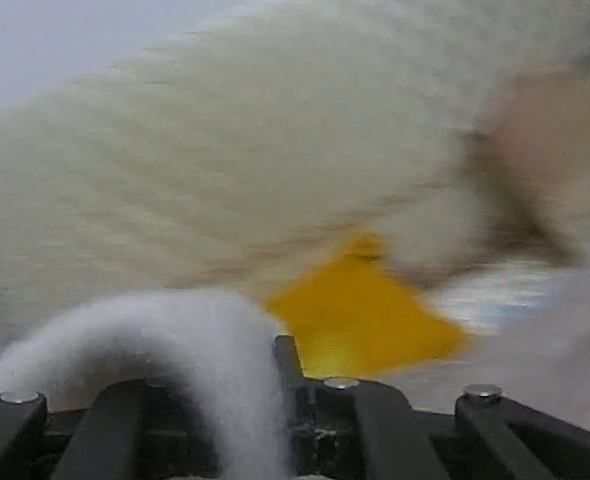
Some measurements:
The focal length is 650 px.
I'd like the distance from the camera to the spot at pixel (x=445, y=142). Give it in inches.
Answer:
Looks like 39.7 inches.
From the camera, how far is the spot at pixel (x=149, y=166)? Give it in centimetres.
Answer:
It's 95.4 centimetres away.
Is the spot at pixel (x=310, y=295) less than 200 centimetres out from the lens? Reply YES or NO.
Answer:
YES.
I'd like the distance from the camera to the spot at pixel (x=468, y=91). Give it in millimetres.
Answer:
The camera is 1002 millimetres from the spot at pixel (x=468, y=91).
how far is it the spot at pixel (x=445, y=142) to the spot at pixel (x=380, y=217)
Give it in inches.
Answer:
Close to 6.3 inches.
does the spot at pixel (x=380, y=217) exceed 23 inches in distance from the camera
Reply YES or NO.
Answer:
YES.
